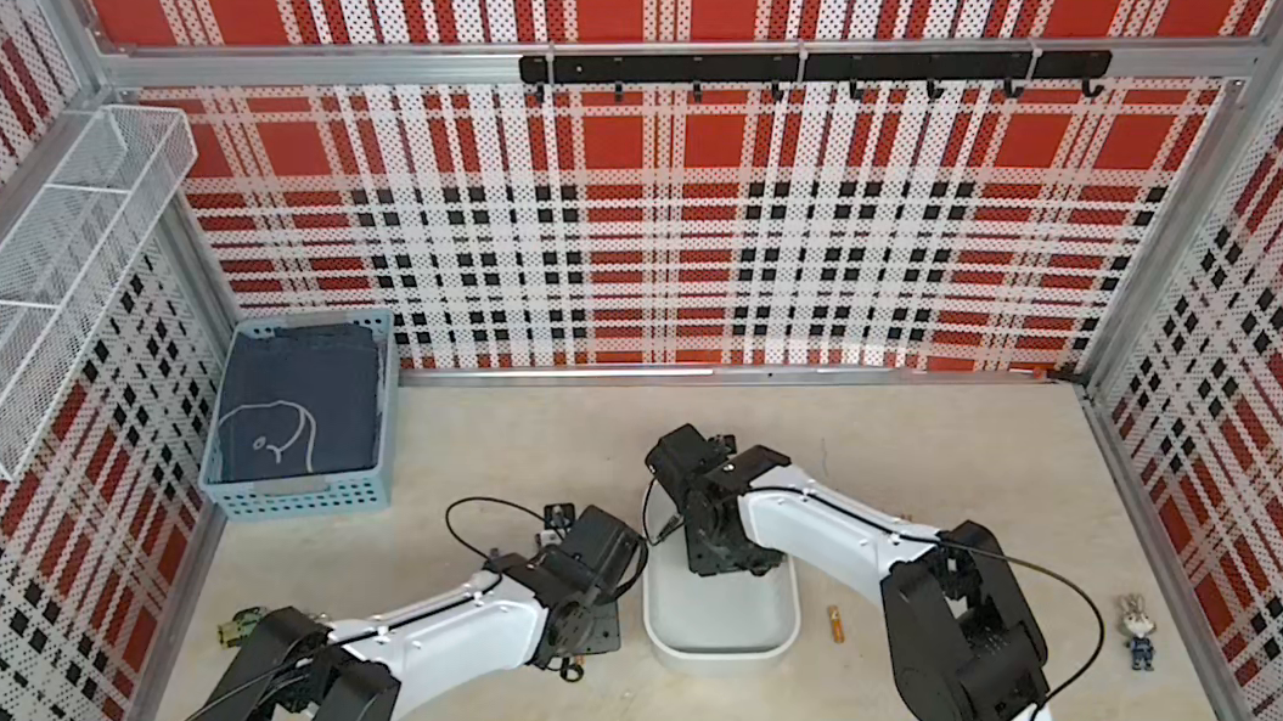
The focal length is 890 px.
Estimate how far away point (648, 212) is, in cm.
109.4
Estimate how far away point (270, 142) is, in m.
1.002
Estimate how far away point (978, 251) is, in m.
1.139
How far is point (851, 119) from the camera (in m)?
0.993
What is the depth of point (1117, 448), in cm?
121.6
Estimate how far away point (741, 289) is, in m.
1.201
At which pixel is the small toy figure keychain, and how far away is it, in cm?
(1135, 624), 96.2 cm
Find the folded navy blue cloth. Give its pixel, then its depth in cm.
(298, 400), 109.8 cm
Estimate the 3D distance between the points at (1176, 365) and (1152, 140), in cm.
27.7
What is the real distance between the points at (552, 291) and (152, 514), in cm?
56.0
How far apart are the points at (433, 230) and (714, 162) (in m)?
0.356
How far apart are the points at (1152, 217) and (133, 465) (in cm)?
123.5
